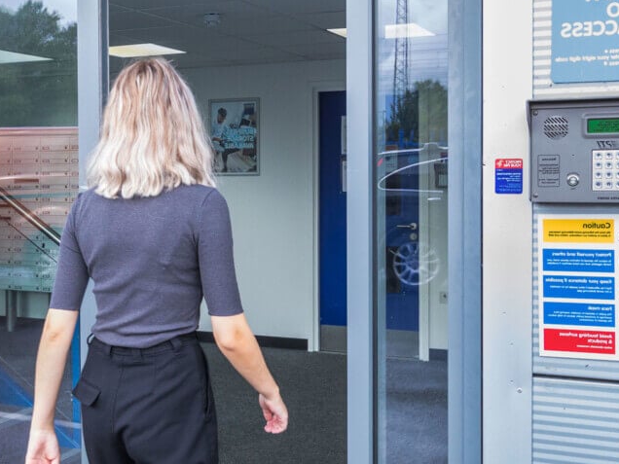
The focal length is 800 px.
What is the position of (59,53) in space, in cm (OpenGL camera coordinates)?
(-94, 67, -300)

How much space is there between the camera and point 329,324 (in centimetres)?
721

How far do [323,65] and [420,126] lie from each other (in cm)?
499

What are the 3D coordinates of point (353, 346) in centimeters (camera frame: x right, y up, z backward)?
(13, -35, -242)

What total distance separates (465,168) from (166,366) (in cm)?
103

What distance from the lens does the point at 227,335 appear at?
175 centimetres

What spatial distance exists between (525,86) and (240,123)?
5545 millimetres

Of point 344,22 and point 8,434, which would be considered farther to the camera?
point 344,22

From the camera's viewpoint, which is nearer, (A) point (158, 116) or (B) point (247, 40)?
(A) point (158, 116)

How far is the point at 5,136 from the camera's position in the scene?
126 inches

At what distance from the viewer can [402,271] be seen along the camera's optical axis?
2382mm

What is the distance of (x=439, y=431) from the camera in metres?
2.37

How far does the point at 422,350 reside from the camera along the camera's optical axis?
238 cm

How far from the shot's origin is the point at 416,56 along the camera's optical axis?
235cm

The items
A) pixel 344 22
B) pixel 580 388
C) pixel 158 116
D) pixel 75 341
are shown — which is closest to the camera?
pixel 158 116

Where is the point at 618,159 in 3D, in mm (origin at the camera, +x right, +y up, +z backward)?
(774, 183, -1993)

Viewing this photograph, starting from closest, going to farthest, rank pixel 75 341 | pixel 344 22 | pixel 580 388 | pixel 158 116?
pixel 158 116 < pixel 580 388 < pixel 75 341 < pixel 344 22

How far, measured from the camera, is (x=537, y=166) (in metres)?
2.08

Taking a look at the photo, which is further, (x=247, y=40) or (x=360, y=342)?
(x=247, y=40)

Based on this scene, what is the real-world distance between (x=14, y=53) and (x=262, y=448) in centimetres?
242

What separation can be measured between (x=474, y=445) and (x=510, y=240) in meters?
0.62

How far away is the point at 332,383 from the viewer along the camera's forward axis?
19.5 feet

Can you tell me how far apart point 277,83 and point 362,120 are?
5.08 metres
